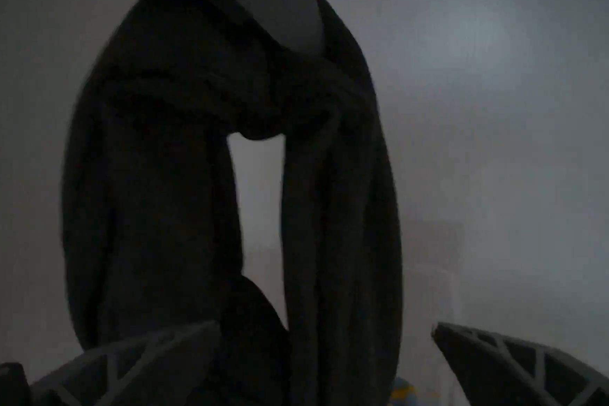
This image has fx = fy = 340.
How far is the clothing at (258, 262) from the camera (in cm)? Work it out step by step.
Physical size ≈ 14.1 cm
Endpoints: (66, 280), (400, 249)
Apparent size = √((400 - 66)² + (280 - 249)²) = 335 px
Distance from the camera = focal length × physical size / apparent size = 340 × 14.1 / 335 = 14.3 cm
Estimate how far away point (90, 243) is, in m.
0.111
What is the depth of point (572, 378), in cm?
6.8
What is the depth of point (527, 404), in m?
0.068
